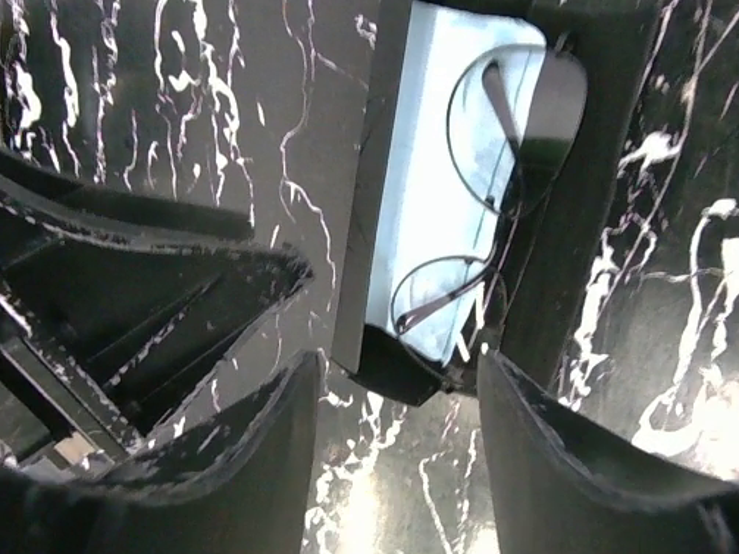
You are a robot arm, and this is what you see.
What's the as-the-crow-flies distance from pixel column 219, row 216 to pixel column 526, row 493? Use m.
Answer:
Best guess: 0.178 metres.
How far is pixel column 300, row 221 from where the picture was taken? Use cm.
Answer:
I'd estimate 29.2 centimetres.
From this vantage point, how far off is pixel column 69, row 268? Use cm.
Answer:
Somewhere near 15.4 centimetres.
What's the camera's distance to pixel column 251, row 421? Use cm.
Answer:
9.8 centimetres or so.
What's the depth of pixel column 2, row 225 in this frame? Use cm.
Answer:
14.0 centimetres or so.
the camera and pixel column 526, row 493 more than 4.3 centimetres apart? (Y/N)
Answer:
Y.
